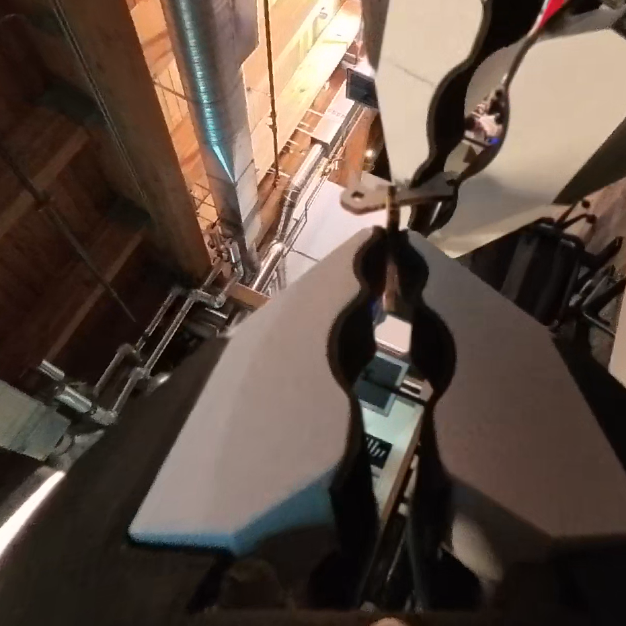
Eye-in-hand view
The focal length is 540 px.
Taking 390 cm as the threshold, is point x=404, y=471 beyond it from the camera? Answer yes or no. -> no
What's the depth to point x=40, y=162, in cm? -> 336.7
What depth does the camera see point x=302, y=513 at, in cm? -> 7.0
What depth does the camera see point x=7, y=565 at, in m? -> 0.069
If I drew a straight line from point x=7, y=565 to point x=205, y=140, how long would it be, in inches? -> 166.7
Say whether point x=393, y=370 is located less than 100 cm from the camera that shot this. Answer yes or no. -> no
